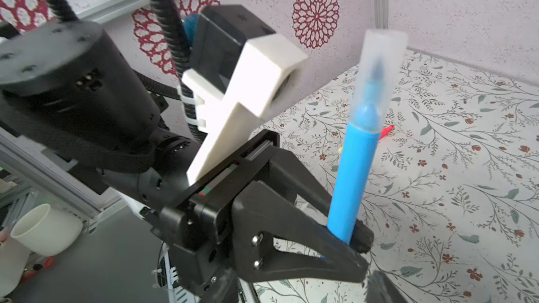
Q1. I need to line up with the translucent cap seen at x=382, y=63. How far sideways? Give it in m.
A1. From here, 0.030 m to the right.

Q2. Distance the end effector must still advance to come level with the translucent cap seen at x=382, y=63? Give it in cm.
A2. Close to 2.8 cm.

